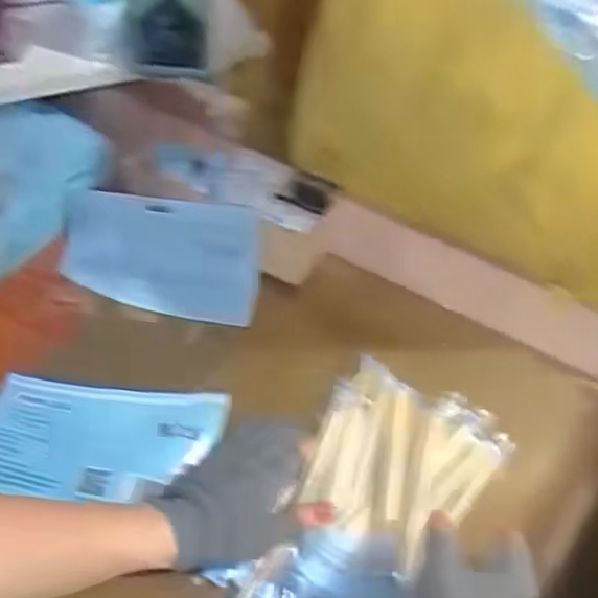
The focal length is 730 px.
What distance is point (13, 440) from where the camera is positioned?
576 millimetres

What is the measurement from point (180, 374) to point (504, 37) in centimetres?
38.2

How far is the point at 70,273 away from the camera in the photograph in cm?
69.8

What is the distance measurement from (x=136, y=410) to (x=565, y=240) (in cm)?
36.7

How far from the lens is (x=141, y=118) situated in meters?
0.788

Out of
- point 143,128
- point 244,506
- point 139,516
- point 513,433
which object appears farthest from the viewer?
point 143,128

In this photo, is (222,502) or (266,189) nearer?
(222,502)

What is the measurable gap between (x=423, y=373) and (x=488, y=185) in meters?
0.195

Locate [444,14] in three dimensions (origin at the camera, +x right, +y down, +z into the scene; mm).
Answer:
(94, -184, 520)

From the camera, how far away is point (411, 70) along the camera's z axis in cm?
57.8

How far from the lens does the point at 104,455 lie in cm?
57.7

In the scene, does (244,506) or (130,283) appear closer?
(244,506)

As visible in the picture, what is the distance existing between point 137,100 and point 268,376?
32.2 cm

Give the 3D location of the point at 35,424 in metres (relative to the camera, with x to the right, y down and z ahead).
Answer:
(-0.222, 0.105, 0.590)

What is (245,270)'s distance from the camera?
2.322 ft

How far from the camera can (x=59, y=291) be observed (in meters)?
0.695

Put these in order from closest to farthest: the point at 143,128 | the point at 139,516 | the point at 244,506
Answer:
1. the point at 139,516
2. the point at 244,506
3. the point at 143,128

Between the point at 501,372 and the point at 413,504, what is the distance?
0.601 ft

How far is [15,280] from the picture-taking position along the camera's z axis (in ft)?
2.248

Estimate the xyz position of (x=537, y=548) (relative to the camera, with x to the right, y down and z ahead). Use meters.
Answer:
(0.192, 0.201, 0.577)

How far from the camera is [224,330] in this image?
695 mm

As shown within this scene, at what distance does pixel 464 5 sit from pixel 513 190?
0.447ft
